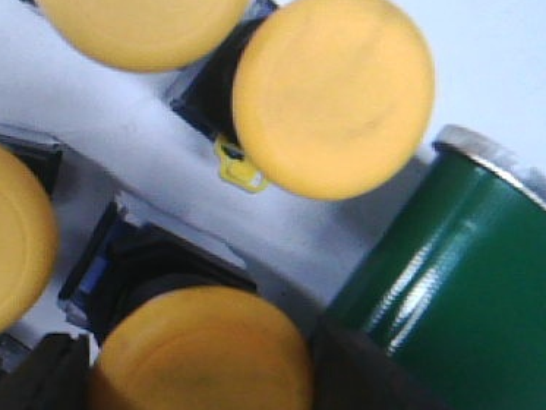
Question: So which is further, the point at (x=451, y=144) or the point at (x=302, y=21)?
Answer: The point at (x=451, y=144) is more distant.

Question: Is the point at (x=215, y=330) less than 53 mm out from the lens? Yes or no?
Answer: no

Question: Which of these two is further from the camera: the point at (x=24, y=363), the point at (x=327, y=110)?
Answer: It would be the point at (x=327, y=110).

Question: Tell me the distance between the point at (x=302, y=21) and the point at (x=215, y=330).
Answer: Approximately 56 mm.

